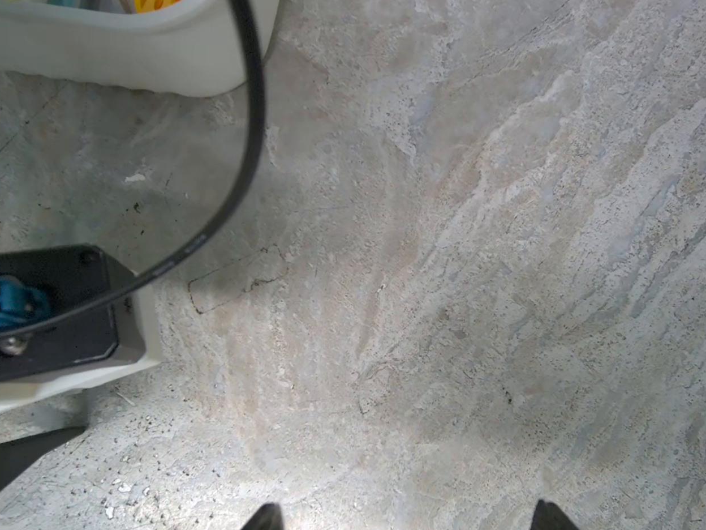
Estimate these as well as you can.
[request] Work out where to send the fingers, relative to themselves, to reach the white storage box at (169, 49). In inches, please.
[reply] Left 4.3 inches, up 4.3 inches, forward 5.7 inches
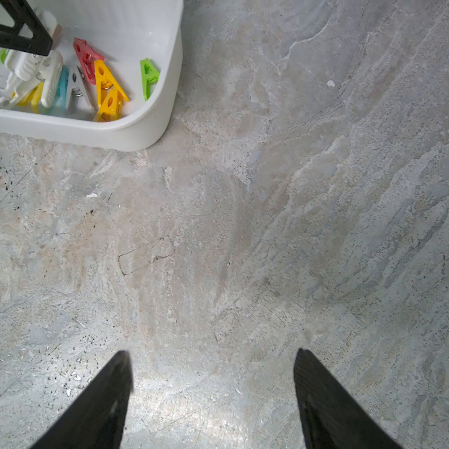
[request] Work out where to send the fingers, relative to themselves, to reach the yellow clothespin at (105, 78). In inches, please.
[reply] Left 4.5 inches, up 3.7 inches, forward 9.7 inches
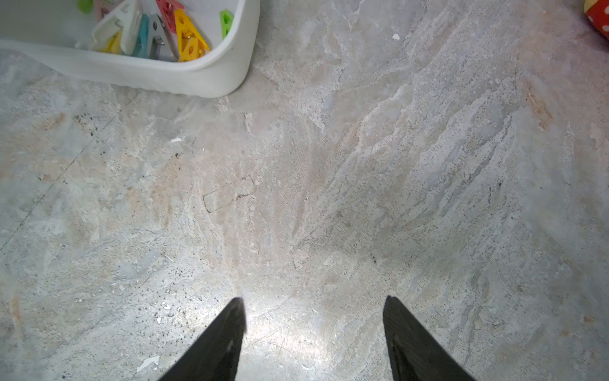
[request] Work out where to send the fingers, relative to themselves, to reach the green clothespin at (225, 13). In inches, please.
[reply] Left 4.0 inches, up 5.7 inches, forward 9.6 inches
